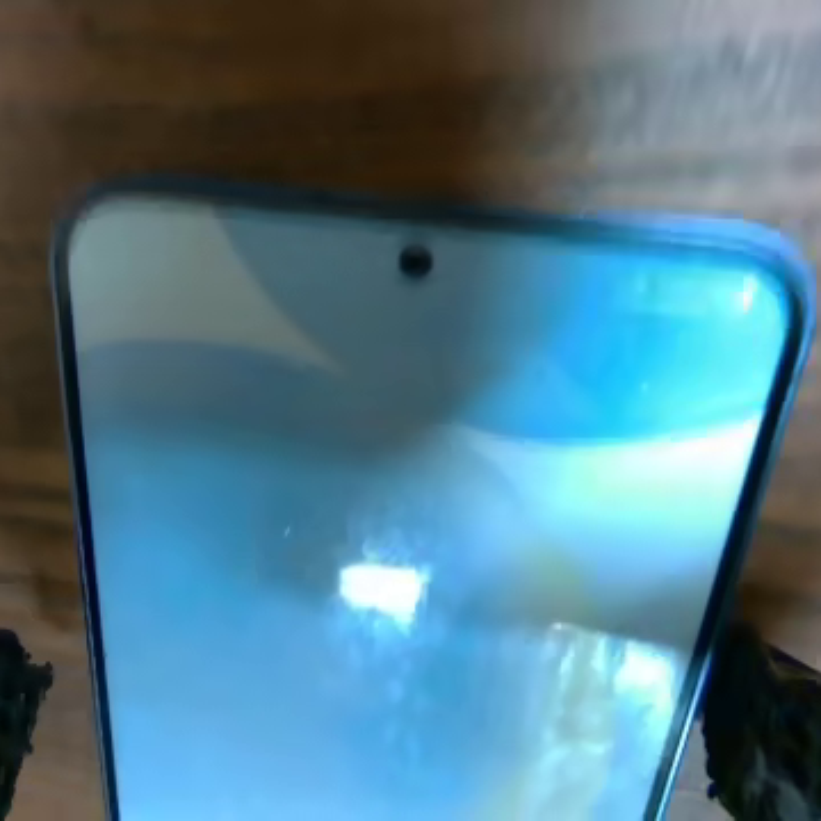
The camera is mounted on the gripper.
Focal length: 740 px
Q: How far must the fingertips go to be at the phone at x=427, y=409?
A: 38 millimetres
